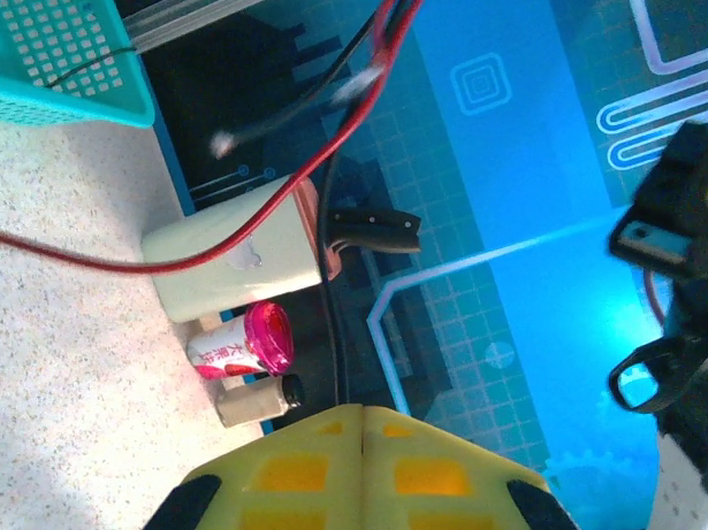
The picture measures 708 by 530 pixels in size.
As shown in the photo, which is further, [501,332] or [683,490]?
[501,332]

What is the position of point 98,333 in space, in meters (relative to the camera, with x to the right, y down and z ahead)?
(-0.242, 0.065, 0.421)

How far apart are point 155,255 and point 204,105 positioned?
30.1 centimetres

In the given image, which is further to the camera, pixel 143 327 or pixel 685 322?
pixel 143 327

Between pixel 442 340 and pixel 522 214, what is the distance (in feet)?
0.744

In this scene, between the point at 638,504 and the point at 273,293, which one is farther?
the point at 638,504

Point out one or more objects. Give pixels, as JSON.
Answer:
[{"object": "thin red cable", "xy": [137, 268]}, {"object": "thin black cable", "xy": [329, 290]}]

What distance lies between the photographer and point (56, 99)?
0.307 m

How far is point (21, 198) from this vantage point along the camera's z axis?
0.385m

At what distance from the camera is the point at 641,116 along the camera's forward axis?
62.6 cm

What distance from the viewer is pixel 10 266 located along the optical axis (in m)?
0.354

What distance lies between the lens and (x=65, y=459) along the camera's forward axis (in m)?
0.345

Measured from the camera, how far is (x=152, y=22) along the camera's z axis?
2.196ft

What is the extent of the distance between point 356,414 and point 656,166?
0.613 ft

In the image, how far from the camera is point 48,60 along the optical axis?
1.382 feet

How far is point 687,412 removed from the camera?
27.0cm

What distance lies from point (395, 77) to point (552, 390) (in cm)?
53.3

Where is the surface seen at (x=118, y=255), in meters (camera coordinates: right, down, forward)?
(-0.258, -0.010, 0.487)
